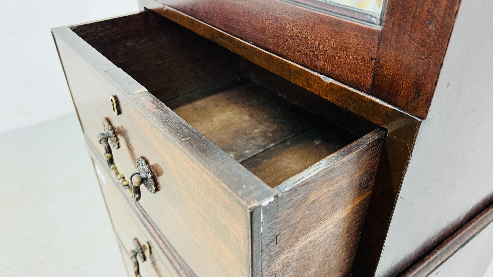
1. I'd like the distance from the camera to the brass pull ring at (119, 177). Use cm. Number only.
57.4
